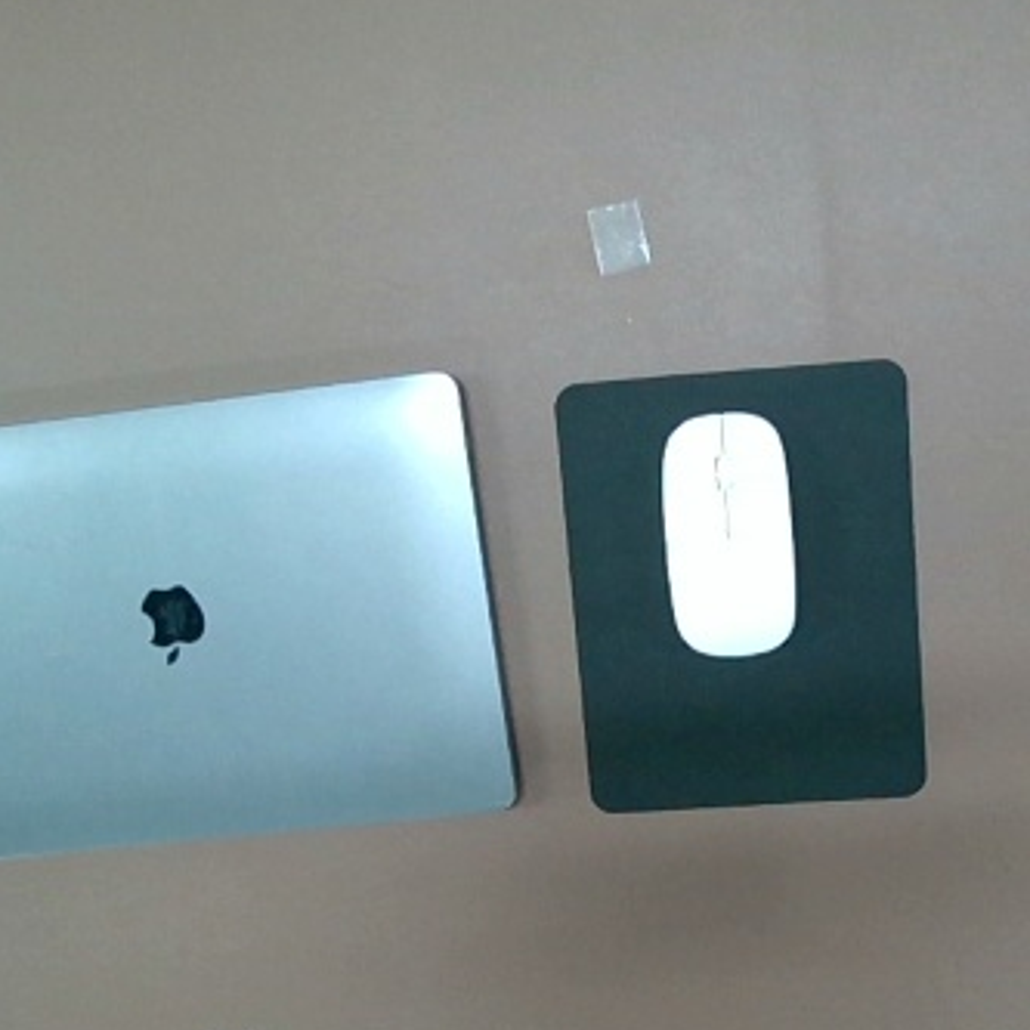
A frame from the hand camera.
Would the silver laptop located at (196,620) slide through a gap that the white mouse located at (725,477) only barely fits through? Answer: no
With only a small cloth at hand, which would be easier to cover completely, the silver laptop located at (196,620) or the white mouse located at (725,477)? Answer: the white mouse
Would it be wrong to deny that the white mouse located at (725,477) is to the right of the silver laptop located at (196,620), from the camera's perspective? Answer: yes
